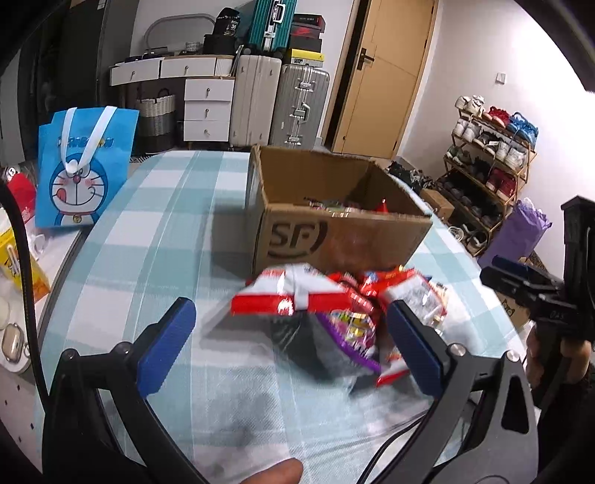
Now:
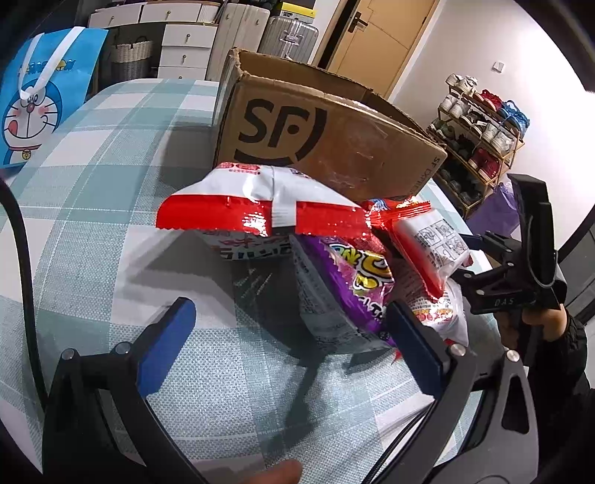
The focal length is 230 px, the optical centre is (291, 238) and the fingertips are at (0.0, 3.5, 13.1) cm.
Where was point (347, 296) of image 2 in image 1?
[341, 343]
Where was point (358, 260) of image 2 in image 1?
[349, 320]
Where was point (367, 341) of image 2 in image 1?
[359, 368]
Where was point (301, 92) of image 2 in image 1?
[307, 213]
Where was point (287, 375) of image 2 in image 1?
[306, 393]
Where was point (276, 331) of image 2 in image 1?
[300, 364]
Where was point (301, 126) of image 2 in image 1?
[311, 232]
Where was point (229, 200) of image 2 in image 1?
[270, 297]
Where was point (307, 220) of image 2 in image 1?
[315, 304]
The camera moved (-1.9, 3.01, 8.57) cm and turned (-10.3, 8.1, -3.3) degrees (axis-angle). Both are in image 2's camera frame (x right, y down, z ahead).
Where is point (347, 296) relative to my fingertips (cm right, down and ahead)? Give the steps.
Match in image 1: (341, 343)
Lens distortion: too large to triangulate
Estimated depth ≈ 11.1 cm
Right of the camera ≈ 2.9 cm
Down from the camera ≈ 2.9 cm
From the fingertips = (right, down, depth) - fingertips = (2.9, 2.9, 11.1) - (0.0, 3.5, 13.1) = (2.9, -0.6, -2.0) cm
Between the fingers? maybe
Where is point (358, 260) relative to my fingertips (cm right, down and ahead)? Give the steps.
Match in image 1: (349, 320)
Lens distortion: small
Without the rotation = (349, 320) rotated by (10.3, -8.1, 3.3) degrees = (310, 276)
Parallax in x = 310 - 358 = -48 px
Pixels from centre = 310 - 291 = 19 px
Depth = (focal length × move right - pixels from centre × move ahead) / parallax = (230 × (-1.9) - 19 × 8.57) / (-48) = (-437 - 162.83) / (-48) = -599.83 / (-48) = 12.5 cm
Right of the camera ≈ 3.8 cm
Down from the camera ≈ 1.3 cm
From the fingertips = (right, down, depth) - fingertips = (3.8, 1.3, 12.5) - (0.0, 3.5, 13.1) = (3.8, -2.2, -0.6) cm
Between the fingers? no
